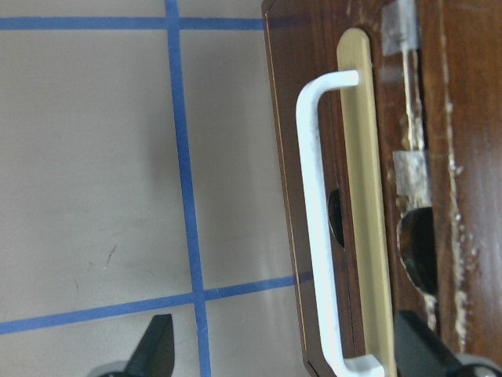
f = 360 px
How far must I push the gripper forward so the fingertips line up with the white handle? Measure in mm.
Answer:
About 37 millimeters.
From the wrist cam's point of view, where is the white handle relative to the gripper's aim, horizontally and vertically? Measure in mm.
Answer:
Right by 49 millimeters and down by 44 millimeters.
